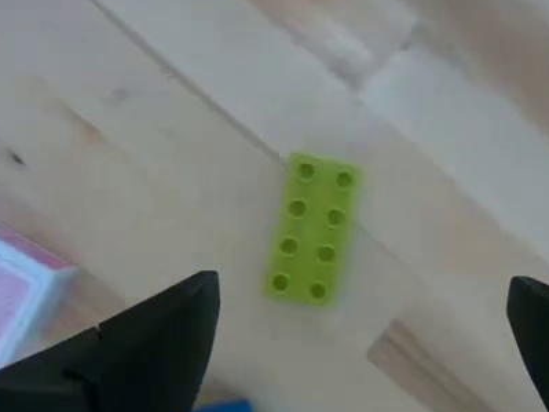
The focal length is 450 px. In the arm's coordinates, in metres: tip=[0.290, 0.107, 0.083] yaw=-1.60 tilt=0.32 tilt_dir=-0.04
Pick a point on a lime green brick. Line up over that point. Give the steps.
Lime green brick: at (315, 228)
Spot straight below the gripper: (347, 249)
Error right in the image ≈ -0.014 m
Error up in the image ≈ 0.011 m
Image right, in the arm's axes = (cos(yaw), sin(yaw)) = (cos(-1.60), sin(-1.60)) = (-0.029, -1.000)
Image up, in the arm's axes = (-sin(yaw), cos(yaw)) = (1.000, -0.029)
Move = error right · image right + error up · image up = -0.014 · (-0.029, -1.000) + 0.011 · (1.000, -0.029) = (0.011, 0.014) m
Target = tip + move = (0.290, 0.107) + (0.011, 0.014) = (0.301, 0.121) m
Length of the move = √(0.011² + 0.014²) = 0.018 m
Already lined up (within 0.02 m)? 0.018 < 0.02, so yes
